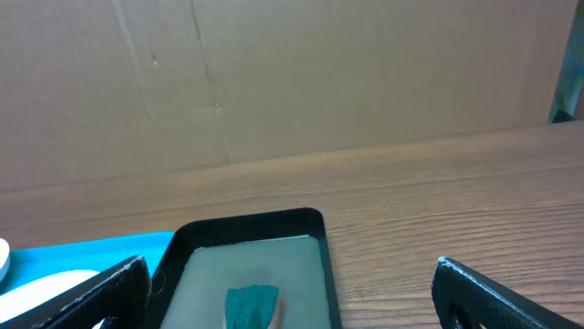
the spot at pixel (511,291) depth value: 7cm
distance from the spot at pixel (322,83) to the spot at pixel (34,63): 57cm
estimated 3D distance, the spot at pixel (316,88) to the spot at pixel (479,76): 32cm
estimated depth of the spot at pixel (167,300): 32cm
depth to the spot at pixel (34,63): 58cm
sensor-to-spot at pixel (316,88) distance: 59cm
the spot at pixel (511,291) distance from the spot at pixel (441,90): 60cm
